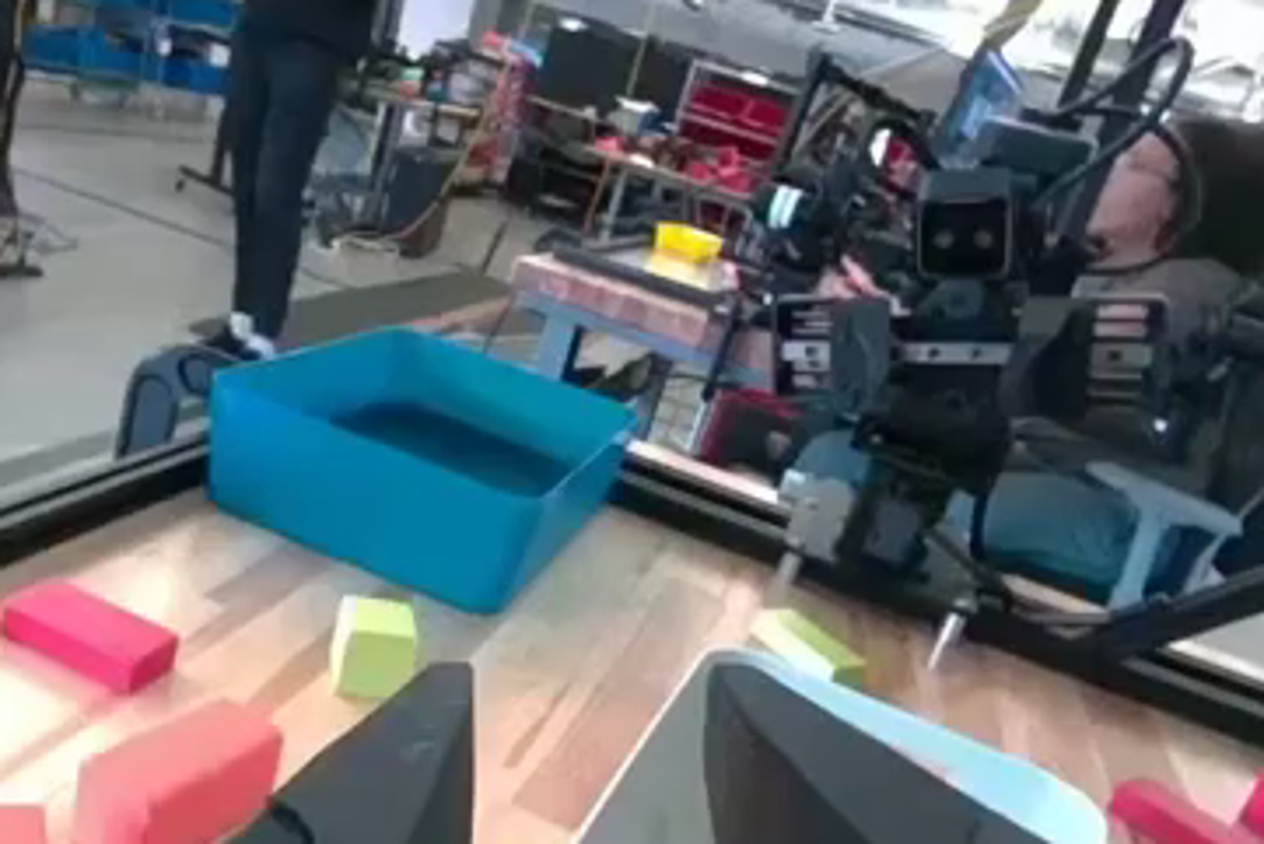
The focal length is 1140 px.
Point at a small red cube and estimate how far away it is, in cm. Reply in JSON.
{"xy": [64, 621], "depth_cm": 43.3}
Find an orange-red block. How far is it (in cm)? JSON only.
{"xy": [173, 789], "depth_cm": 33.8}
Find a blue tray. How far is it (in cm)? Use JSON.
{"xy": [470, 492], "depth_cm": 54.1}
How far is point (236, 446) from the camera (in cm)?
58.0
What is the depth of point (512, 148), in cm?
456.8
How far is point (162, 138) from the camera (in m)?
5.66
